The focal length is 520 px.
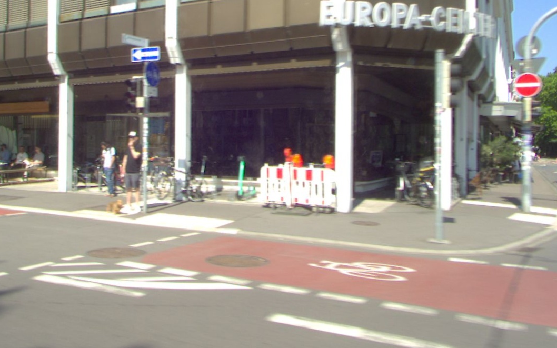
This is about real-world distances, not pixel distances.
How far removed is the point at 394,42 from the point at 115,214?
7.68 meters

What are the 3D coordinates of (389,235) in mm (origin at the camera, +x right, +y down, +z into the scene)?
(2010, 1075, 9954)

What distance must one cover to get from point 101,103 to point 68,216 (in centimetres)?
840

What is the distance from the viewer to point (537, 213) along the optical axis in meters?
14.6

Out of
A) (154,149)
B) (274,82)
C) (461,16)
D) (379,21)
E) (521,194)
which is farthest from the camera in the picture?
(521,194)

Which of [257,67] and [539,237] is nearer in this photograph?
[539,237]

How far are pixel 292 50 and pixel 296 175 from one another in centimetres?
304

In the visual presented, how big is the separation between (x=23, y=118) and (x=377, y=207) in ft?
61.9

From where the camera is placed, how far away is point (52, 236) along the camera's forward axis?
895 centimetres

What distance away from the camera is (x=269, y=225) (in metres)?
10.7

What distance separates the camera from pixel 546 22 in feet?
46.3

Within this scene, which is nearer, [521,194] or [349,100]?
[349,100]

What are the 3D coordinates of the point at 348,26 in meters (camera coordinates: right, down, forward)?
(1.57, -3.21, 11.79)

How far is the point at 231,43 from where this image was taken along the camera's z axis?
43.5ft

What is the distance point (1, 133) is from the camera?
21288mm

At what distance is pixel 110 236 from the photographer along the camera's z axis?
30.0 ft

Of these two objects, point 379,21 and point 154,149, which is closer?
point 379,21

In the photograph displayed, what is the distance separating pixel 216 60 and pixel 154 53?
8.21ft

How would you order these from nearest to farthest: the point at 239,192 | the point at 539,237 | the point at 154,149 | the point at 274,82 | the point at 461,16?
the point at 539,237 < the point at 461,16 < the point at 239,192 < the point at 274,82 < the point at 154,149

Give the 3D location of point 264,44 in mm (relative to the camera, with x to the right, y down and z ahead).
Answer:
(-376, -3142, 12900)

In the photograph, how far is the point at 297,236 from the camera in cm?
970

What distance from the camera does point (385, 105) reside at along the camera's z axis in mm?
18610

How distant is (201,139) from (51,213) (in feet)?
26.6
